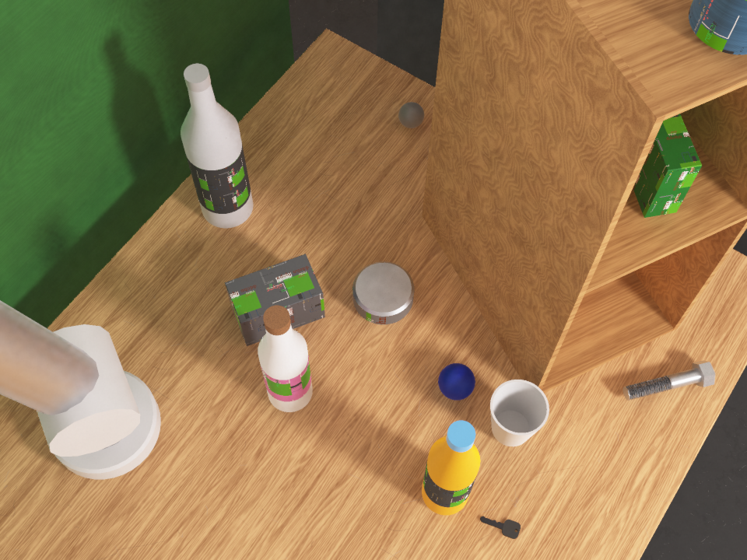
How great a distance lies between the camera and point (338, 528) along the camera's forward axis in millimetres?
1212

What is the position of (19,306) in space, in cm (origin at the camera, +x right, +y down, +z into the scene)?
(-51.5, 3.8, 140.6)

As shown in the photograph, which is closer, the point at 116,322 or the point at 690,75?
the point at 690,75

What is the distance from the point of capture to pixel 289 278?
1.289 m

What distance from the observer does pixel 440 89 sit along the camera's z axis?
114.7 centimetres

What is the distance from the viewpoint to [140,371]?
130.7 centimetres

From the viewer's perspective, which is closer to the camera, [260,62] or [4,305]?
[4,305]

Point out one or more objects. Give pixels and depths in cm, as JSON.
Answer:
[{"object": "cup", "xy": [517, 411], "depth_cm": 128.0}, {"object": "ball", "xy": [411, 115], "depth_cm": 146.4}]

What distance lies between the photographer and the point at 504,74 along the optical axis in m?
0.969

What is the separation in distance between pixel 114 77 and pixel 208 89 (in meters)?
0.207

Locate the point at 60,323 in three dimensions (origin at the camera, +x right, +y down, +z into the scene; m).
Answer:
(-0.433, 0.061, 1.338)

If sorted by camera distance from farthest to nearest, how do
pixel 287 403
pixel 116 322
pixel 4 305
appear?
1. pixel 116 322
2. pixel 287 403
3. pixel 4 305

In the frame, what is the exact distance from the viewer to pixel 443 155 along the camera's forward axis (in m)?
1.234

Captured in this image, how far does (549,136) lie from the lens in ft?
3.057

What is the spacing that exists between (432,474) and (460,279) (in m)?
0.352

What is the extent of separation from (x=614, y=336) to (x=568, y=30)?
1.995 feet

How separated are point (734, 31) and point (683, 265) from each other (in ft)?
1.758

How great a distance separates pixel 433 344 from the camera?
132.9 cm
